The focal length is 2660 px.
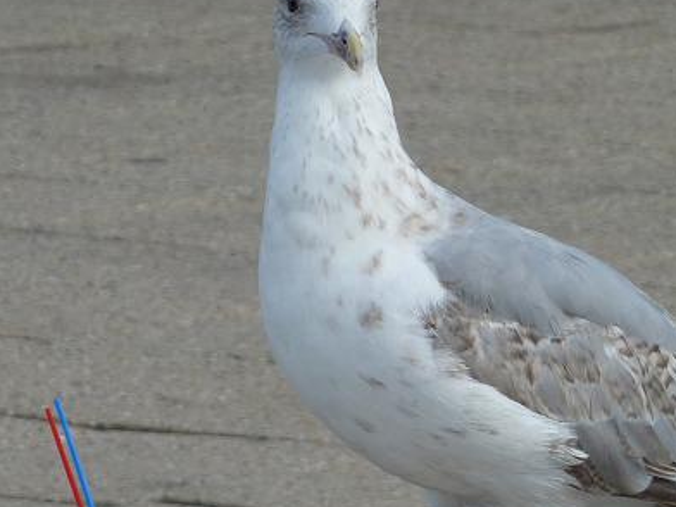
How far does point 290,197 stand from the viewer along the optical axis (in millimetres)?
4185

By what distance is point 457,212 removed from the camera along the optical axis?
14.2 ft

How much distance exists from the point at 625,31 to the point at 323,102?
26.3 feet

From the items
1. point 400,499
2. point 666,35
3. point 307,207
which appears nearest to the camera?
point 307,207

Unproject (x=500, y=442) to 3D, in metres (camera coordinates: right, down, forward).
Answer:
(0.25, 0.29, 4.11)

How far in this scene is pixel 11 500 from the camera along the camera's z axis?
226 inches

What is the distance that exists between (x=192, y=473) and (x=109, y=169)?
3446 millimetres

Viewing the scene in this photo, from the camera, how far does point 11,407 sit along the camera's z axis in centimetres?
639

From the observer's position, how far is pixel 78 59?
11.6 meters

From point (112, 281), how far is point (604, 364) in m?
3.51

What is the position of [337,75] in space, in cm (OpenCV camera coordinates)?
(0, -28, 425)

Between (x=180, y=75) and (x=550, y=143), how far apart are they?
212 centimetres

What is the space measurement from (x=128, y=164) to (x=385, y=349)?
5.33 meters

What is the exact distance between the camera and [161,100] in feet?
34.6

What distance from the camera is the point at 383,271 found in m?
4.11

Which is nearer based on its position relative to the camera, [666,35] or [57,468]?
[57,468]

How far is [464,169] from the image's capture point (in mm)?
9048

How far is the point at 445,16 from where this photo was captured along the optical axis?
12.6 m

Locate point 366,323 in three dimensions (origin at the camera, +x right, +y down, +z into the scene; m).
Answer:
(0.04, 0.11, 4.05)

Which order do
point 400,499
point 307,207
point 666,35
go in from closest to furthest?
point 307,207
point 400,499
point 666,35

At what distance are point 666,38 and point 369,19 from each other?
305 inches

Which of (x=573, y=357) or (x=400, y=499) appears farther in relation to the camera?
(x=400, y=499)
